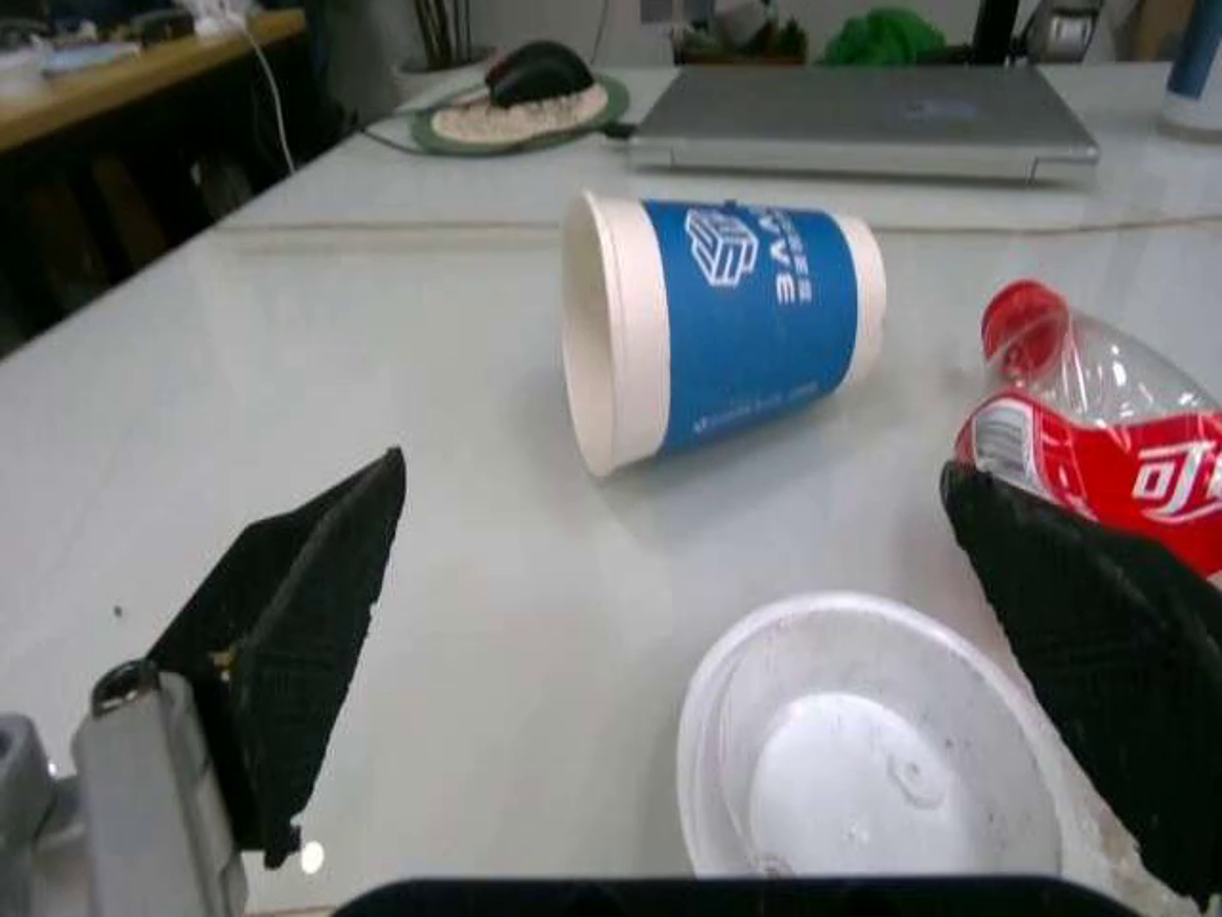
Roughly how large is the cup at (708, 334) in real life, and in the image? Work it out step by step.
True span ≈ 13.1 cm
Endpoints: (564, 334), (881, 334)
Apparent span = 881 − 564 = 317 px
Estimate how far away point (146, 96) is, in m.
1.099
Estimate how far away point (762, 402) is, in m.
0.237
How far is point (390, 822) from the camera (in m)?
0.172
